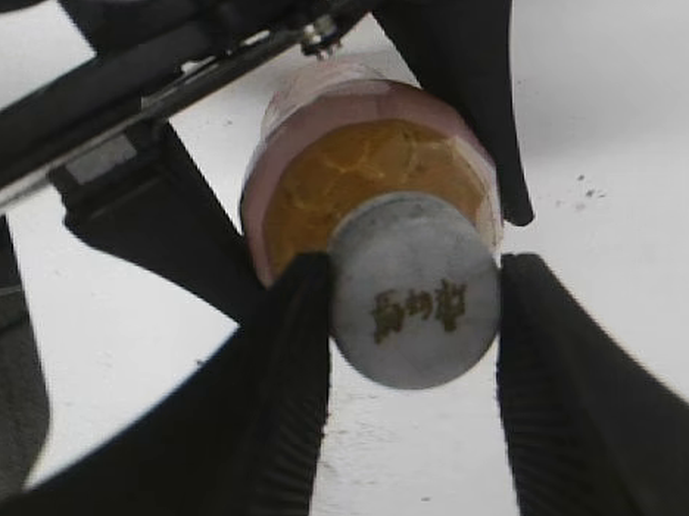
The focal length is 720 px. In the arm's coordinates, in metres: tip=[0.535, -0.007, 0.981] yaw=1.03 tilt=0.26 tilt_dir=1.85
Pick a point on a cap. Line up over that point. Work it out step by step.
Cap: at (417, 309)
Spot straight below the gripper: (417, 309)
Offset right in the picture ≈ -0.002 m
Offset up in the picture ≈ 0.003 m
Picture right, in the arm's axes = (cos(yaw), sin(yaw)) = (cos(1.03), sin(1.03)) = (0.515, 0.857)
Picture up, in the arm's axes = (-sin(yaw), cos(yaw)) = (-0.857, 0.515)
Move = offset right * picture right + offset up * picture up = -0.002 * (0.515, 0.857) + 0.003 * (-0.857, 0.515) = (-0.004, 0.000) m
Goal = tip + move = (0.535, -0.007) + (-0.004, 0.000) = (0.531, -0.007) m
Length of the move = sqrt((-0.004)^2 + 0.000^2) = 0.004 m
Lined up to begin with (within 0.02 m)? 0.004 < 0.02, so yes
